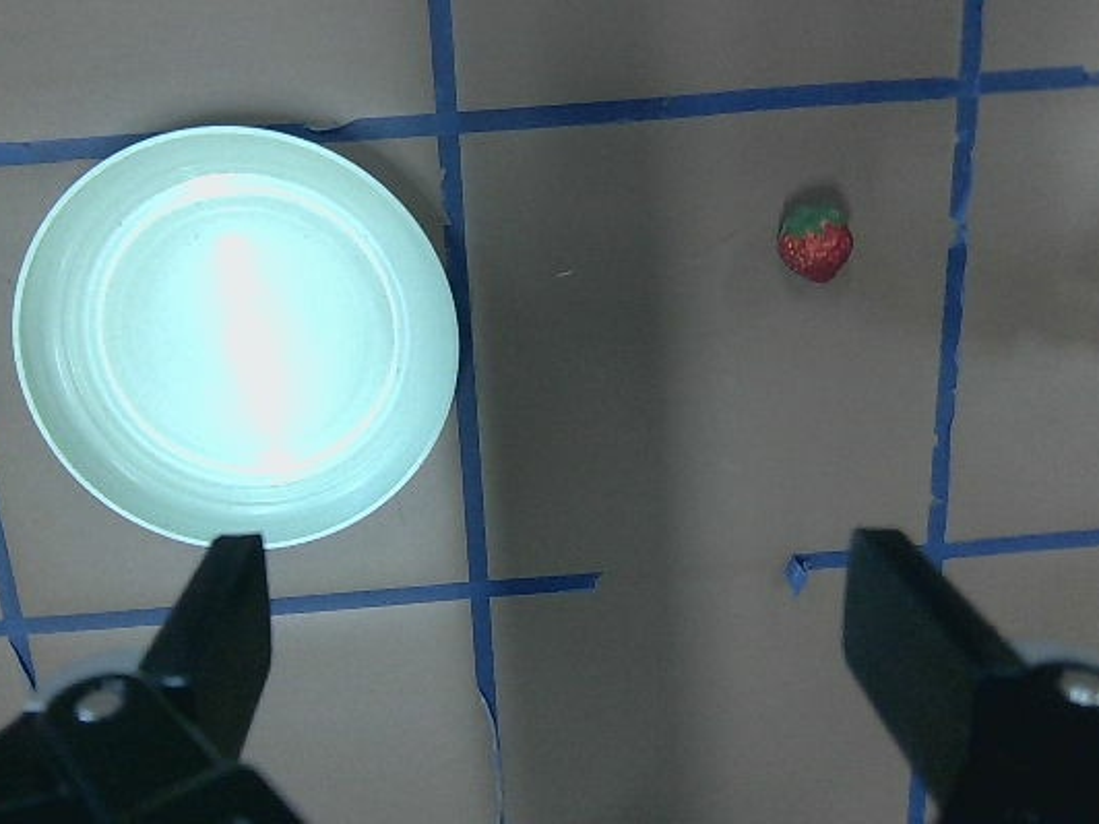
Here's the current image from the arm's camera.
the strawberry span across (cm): 3.1
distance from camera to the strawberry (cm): 42.9
